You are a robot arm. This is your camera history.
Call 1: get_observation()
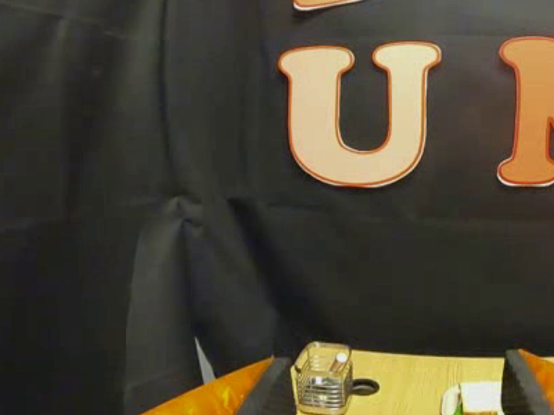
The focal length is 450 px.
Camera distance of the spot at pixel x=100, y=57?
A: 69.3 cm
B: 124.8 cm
A
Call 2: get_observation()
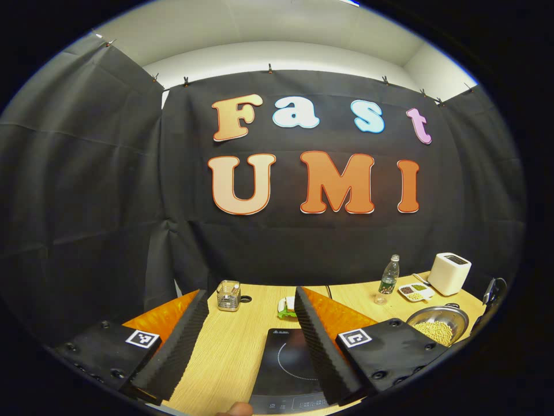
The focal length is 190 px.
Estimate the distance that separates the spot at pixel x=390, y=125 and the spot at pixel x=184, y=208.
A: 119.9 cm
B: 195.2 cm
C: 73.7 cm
A
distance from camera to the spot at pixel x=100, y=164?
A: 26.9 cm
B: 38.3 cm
B
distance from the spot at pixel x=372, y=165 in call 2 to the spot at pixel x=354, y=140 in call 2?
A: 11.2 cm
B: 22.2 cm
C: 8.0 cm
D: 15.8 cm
D
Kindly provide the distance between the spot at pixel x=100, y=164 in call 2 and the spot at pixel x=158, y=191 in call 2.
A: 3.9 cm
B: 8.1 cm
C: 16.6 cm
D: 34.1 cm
D
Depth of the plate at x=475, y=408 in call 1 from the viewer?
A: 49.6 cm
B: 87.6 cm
A
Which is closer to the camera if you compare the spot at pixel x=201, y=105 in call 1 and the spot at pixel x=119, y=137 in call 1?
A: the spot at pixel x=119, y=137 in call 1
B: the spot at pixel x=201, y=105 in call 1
A
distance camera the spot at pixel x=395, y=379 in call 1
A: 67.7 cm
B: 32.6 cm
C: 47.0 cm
A
